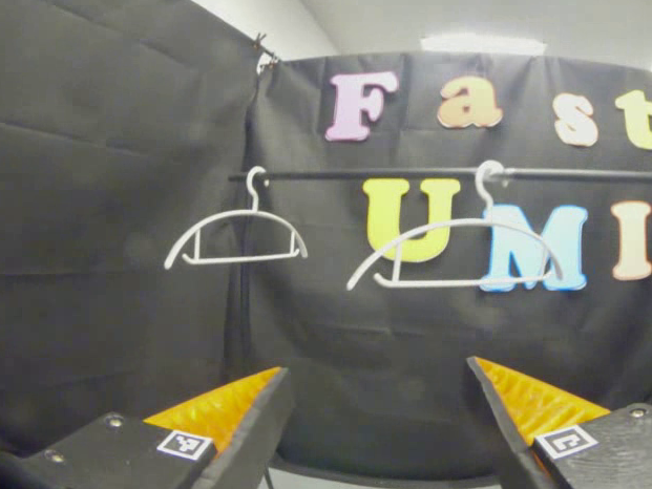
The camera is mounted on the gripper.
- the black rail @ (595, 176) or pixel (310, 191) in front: The black rail @ (595, 176).
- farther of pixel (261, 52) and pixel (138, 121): Pixel (261, 52).
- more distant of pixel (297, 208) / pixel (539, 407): Pixel (297, 208).
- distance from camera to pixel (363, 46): 282.1 cm.
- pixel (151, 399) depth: 93.3 cm.
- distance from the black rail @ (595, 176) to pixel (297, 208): 98.7 cm.
